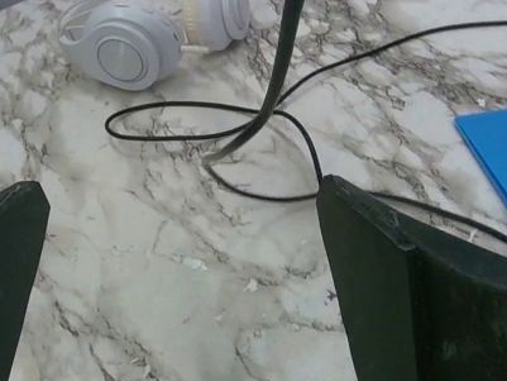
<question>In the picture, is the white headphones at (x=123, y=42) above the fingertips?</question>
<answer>yes</answer>
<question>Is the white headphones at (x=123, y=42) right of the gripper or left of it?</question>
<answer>left</answer>
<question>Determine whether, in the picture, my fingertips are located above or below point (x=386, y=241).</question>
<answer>above</answer>
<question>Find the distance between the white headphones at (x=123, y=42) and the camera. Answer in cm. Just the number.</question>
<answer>40.8</answer>
